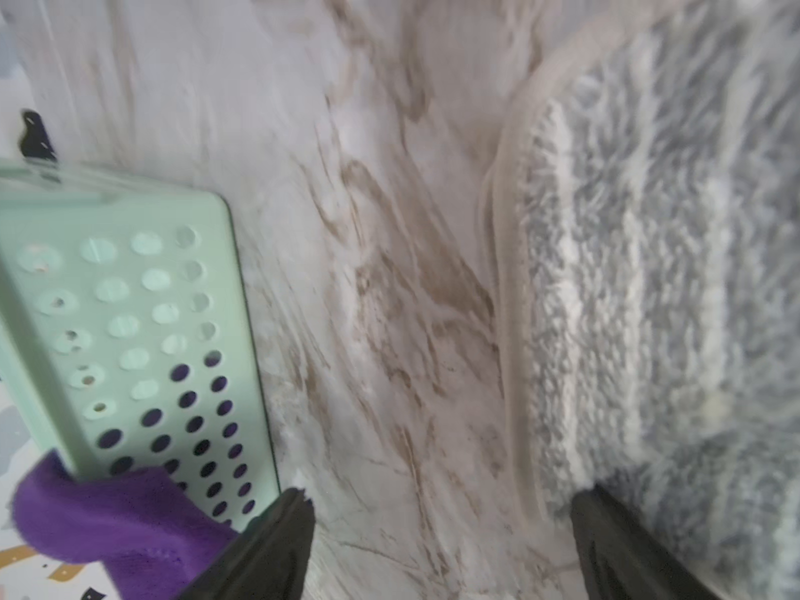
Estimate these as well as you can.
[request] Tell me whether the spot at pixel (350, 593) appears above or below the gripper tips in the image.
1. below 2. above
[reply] 1.
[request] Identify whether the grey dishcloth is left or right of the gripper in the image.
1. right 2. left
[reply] 1.
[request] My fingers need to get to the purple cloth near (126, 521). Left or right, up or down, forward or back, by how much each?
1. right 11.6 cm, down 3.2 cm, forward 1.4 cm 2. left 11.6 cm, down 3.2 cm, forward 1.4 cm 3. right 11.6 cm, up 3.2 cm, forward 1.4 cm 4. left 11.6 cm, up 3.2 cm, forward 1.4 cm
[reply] 2.
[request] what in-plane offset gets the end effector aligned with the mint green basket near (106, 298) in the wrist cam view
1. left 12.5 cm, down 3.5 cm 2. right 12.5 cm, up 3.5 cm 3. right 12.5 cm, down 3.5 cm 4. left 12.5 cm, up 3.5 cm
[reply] 4.
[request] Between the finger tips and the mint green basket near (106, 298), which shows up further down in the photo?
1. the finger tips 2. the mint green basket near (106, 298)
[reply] 1.
